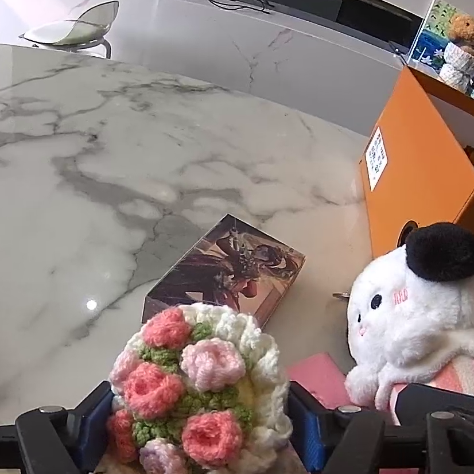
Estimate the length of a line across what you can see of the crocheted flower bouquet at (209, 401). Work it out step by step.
Real size ≈ 5.0 cm
Endpoints: (114, 408), (286, 397)
Size in pixels = √((286 - 114)² + (408 - 397)²) = 172 px
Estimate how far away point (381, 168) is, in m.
0.325
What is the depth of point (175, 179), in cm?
31.7
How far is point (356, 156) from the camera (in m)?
0.408
